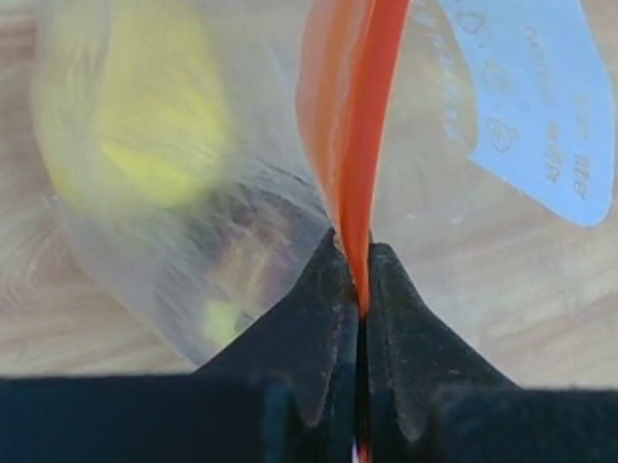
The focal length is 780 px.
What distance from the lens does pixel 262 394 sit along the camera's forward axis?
0.127ft

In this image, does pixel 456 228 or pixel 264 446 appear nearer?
pixel 264 446

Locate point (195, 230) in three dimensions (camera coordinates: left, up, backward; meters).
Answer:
(0.047, 0.001, -0.325)

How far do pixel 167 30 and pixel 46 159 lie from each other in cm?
7.3

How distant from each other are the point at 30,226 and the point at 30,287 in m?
0.025

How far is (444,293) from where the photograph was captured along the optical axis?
39.4 cm

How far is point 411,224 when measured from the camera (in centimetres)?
38.4

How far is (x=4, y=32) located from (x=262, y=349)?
27.1cm

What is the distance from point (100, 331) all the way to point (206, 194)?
7.5 centimetres

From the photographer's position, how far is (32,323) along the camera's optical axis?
0.331 meters

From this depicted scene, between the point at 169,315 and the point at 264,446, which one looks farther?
the point at 169,315

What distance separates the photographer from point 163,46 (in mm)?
327

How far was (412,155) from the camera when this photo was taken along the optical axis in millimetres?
382

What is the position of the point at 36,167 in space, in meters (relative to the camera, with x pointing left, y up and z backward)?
(0.112, 0.027, -0.326)

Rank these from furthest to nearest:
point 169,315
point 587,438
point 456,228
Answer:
1. point 456,228
2. point 169,315
3. point 587,438

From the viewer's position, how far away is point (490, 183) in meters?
0.398

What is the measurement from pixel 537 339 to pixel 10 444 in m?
0.408

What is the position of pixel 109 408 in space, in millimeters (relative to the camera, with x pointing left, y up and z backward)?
(9, -8, -35)

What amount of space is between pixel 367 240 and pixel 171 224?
0.667ft

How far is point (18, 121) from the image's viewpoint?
1.056 ft

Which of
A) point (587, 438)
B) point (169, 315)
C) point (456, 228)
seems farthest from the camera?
point (456, 228)

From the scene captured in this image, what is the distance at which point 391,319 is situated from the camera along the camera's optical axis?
10.2cm
